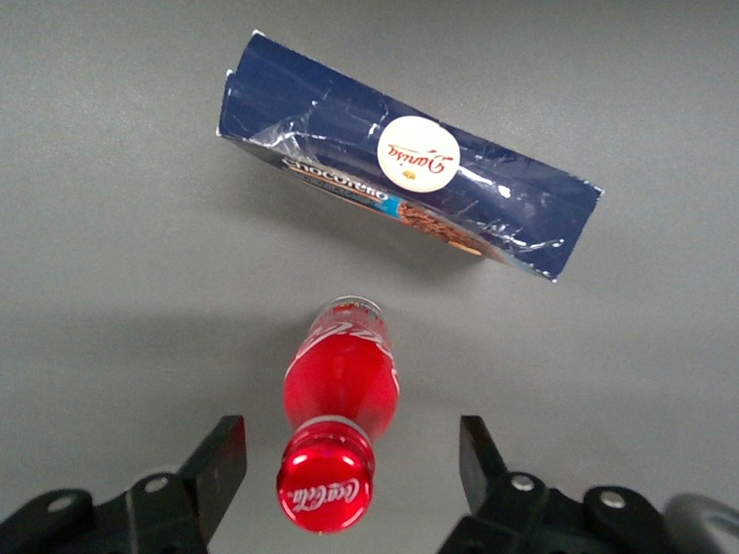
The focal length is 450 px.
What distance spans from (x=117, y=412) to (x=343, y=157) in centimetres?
25.8

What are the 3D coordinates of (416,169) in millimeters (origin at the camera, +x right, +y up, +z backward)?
(16, 42, -174)

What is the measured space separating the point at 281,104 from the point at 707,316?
0.320 metres

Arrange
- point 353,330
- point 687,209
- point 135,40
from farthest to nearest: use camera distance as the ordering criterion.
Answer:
point 687,209 > point 135,40 > point 353,330

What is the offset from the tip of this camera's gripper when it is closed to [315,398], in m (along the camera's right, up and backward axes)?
(-0.012, 0.009, -0.006)

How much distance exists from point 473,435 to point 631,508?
1.69 inches

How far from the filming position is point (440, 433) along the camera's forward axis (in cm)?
31.8

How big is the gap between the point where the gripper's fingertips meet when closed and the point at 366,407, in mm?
12

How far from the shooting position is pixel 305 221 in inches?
11.72

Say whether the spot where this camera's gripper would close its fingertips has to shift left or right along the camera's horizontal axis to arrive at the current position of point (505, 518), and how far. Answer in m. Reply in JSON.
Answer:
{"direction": "right", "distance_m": 0.035}

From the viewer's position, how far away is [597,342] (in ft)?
1.025

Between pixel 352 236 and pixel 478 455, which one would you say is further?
pixel 352 236

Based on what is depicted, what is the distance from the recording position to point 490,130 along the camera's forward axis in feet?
0.963

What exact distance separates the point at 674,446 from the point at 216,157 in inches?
15.10

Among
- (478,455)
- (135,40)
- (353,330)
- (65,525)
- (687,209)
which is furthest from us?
(687,209)

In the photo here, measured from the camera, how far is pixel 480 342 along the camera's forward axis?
31.1cm

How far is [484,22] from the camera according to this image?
11.23 inches

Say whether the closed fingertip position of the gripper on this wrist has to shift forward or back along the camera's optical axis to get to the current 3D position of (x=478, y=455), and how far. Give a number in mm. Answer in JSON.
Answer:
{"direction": "back", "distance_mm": 42}

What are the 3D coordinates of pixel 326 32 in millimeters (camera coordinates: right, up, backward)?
(-31, 157, -284)

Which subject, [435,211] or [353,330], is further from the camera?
[353,330]

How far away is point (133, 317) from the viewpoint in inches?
11.91

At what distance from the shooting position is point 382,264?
0.992ft

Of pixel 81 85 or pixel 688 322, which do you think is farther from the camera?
pixel 688 322

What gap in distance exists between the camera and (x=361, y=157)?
17.5 centimetres

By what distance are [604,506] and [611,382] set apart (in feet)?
0.850

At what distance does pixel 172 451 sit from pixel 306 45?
29.3 centimetres

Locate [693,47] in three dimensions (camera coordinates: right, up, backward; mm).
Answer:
(209, 151, -290)
